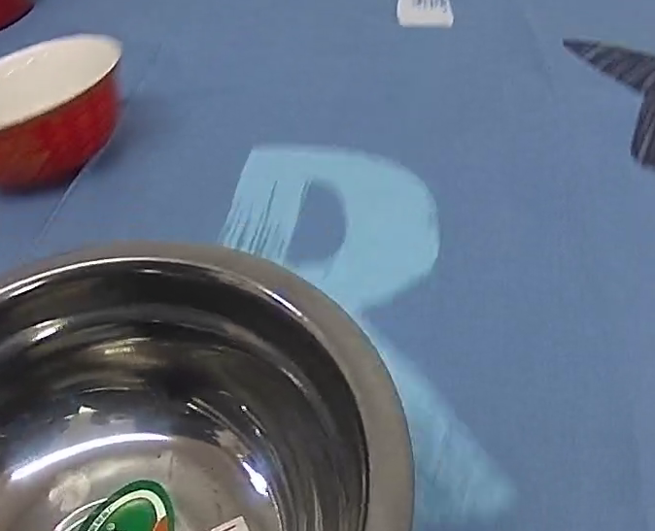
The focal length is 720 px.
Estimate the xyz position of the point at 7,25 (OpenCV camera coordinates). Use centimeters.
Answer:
(-30.0, -24.8, 63.6)

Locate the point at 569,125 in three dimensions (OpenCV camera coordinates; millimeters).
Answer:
(130, -78, 371)

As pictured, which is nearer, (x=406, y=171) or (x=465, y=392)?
(x=465, y=392)

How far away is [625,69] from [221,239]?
0.29m

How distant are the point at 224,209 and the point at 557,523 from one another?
0.20 metres

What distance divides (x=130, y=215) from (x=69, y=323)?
0.580 feet

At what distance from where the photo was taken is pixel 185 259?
0.16 metres

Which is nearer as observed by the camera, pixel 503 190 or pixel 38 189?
pixel 503 190

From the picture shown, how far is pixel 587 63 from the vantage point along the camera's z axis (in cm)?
43.3

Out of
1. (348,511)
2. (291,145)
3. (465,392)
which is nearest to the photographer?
(348,511)

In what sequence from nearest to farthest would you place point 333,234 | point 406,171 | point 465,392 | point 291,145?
1. point 465,392
2. point 333,234
3. point 406,171
4. point 291,145

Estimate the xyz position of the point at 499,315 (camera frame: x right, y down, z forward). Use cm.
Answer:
(6.4, 1.7, 26.7)

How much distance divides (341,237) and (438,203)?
0.159 ft

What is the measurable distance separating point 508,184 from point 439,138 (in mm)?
53

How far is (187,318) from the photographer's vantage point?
168mm

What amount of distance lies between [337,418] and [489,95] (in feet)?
1.02

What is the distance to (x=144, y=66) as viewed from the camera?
48.6 cm

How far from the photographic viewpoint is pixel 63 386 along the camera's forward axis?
17.2 cm

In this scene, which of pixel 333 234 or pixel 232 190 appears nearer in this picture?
pixel 333 234

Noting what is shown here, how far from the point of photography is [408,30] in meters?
0.49

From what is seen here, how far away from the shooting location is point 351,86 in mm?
422

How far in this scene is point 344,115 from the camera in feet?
1.30

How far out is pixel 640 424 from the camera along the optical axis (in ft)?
0.73
